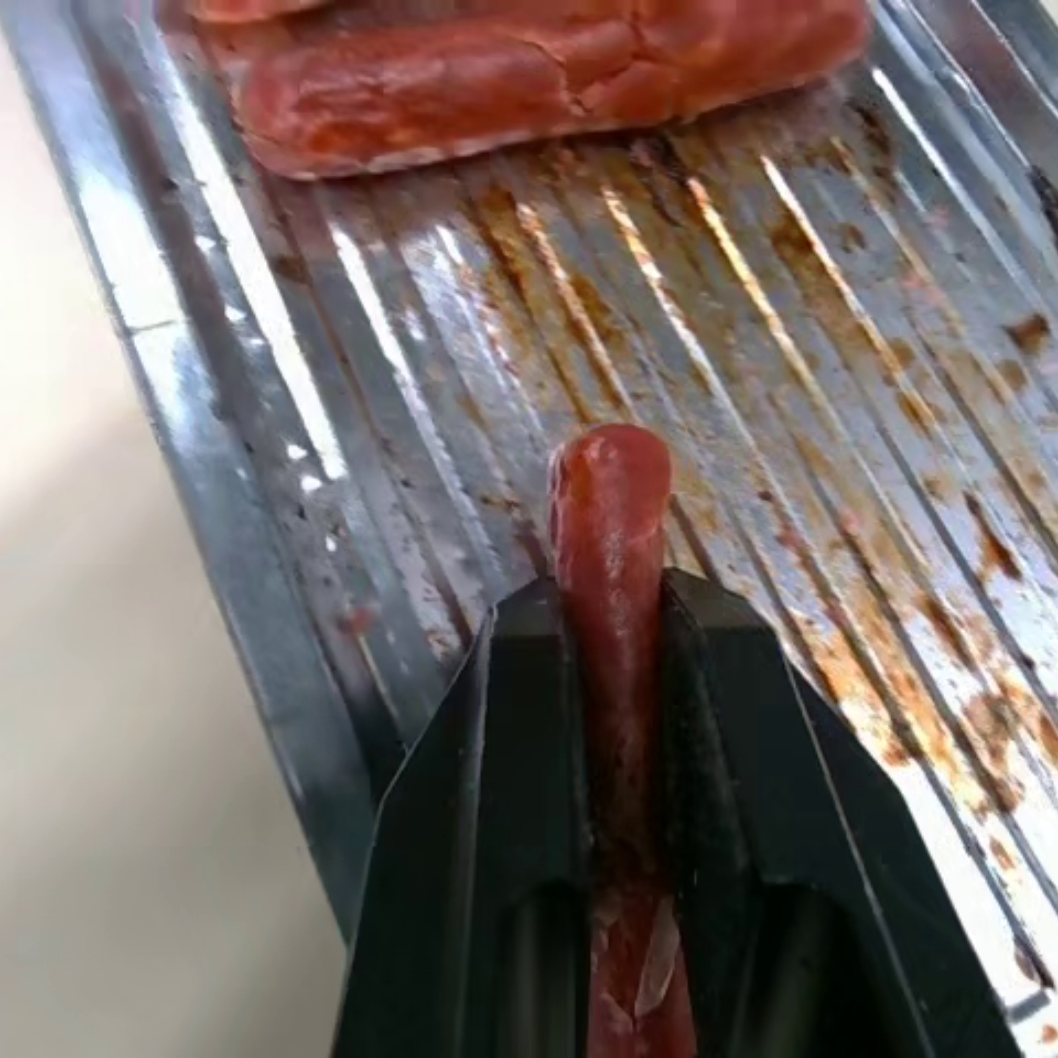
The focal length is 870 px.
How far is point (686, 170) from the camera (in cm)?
13.4
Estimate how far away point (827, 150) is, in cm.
13.8
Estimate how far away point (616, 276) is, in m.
0.128
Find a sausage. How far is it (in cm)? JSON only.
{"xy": [373, 100], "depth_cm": 11.6}
